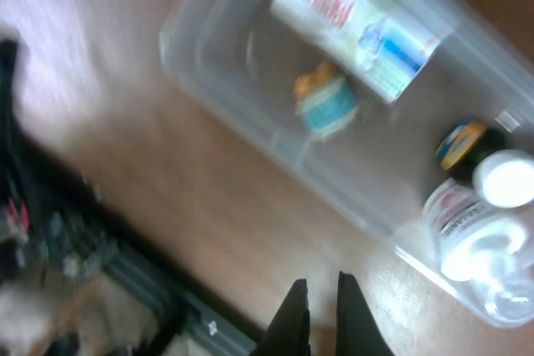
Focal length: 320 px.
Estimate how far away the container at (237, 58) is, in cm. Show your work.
Physical size ≈ 20.6 cm
Edges: (337, 207), (482, 23)
Apparent size = √((482 − 337)² + (207 − 23)²) = 234 px
Distance from the camera = focal length × physical size ÷ apparent size = 320 × 20.6 ÷ 234 = 28.2 cm
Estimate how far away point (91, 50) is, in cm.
31.4
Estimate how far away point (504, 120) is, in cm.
28.2
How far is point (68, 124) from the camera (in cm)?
34.4
